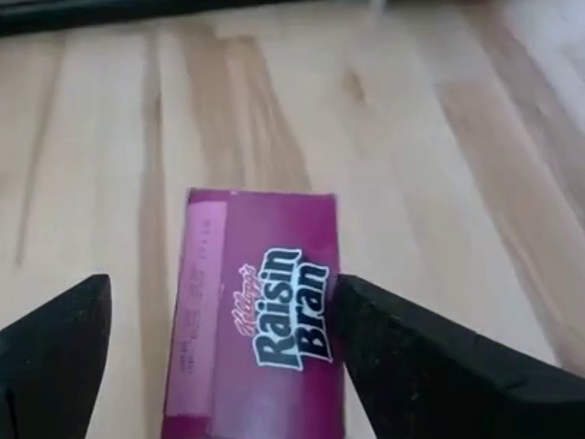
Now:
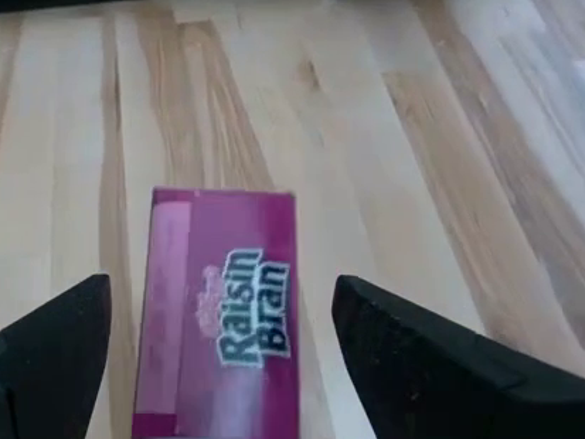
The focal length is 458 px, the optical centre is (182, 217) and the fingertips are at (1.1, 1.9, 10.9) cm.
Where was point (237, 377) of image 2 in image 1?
[274, 379]
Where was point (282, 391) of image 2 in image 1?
[323, 397]
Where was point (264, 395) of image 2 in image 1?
[303, 401]
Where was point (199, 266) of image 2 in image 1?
[234, 265]
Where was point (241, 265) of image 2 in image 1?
[279, 264]
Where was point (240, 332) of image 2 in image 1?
[277, 332]
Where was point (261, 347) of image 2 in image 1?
[300, 349]
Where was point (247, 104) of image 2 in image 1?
[289, 115]
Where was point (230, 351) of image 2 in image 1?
[267, 352]
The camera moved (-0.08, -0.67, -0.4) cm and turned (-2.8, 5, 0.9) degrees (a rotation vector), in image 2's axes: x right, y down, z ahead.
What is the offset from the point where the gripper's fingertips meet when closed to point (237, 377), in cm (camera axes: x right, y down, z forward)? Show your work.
Same point in image 1: (274, 379)
Lens distortion: small
Without the rotation = (274, 379) rotated by (2.8, -5, -0.9) degrees = (234, 351)
Parallax in y = 351 - 377 = -26 px
Pixels from centre = 351 - 217 = 134 px
Depth = (focal length * move down - pixels from centre * move ahead) / parallax = (458 * (-0.67) - 134 * (-0.4)) / (-26) = (-306.86 - (-53.6)) / (-26) = -253.26 / (-26) = 9.7 cm
Right of the camera = (x - centre x) * depth / focal length = (237 - 182) * 9.7 / 458 = 1.2 cm
Down from the camera = (y - centre y) * depth / focal length = (377 - 217) * 9.7 / 458 = 3.4 cm
From the fingertips = (right, down, depth) - fingertips = (1.2, 3.4, 9.7) - (1.1, 1.9, 10.9) = (0.1, 1.5, -1.2) cm
Between the fingers? maybe
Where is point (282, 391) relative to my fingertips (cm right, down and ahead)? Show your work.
Same point in image 1: (323, 397)
Lens distortion: small
Without the rotation = (323, 397) rotated by (2.8, -5, -0.9) degrees = (281, 366)
Parallax in y = 366 - 391 = -25 px
Pixels from centre = 366 - 217 = 149 px
Depth = (focal length * move down - pixels from centre * move ahead) / parallax = (458 * (-0.67) - 149 * (-0.4)) / (-25) = (-306.86 - (-59.6)) / (-25) = -247.26 / (-25) = 9.9 cm
Right of the camera = (x - centre x) * depth / focal length = (282 - 182) * 9.9 / 458 = 2.2 cm
Down from the camera = (y - centre y) * depth / focal length = (391 - 217) * 9.9 / 458 = 3.8 cm
From the fingertips = (right, down, depth) - fingertips = (2.2, 3.8, 9.9) - (1.1, 1.9, 10.9) = (1.1, 1.9, -1.0) cm
Between the fingers? maybe
